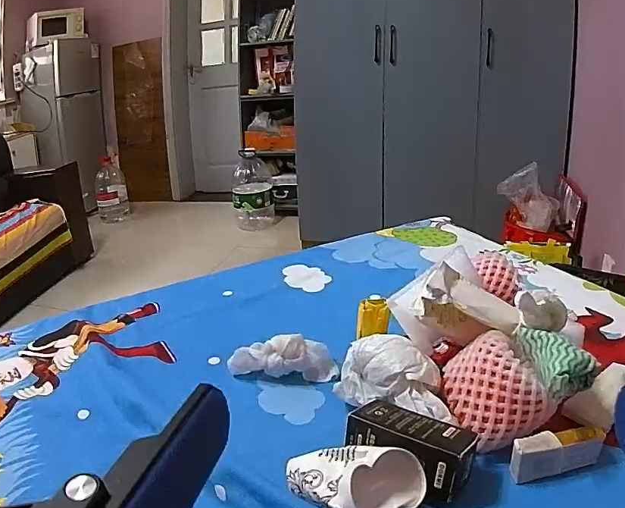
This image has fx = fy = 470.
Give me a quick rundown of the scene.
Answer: An indoor room with a bright blue cartoon-patterned cloth in the foreground, holding a pile of odds and ends such as crumpled white plastic or tissue, pink foam netting, small boxes and a paper cup. Behind it are tall grey cabinets, a shelf, a door and a fridge with a microwave on top. Part of a dark blue gripper shows at the bottom edge.
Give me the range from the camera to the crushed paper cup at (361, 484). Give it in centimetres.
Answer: 23.9
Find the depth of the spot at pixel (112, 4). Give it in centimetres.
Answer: 303.6
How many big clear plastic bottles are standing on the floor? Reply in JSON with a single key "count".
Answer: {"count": 2}
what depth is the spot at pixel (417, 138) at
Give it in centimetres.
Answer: 192.9
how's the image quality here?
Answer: Evenly lit, slightly soft
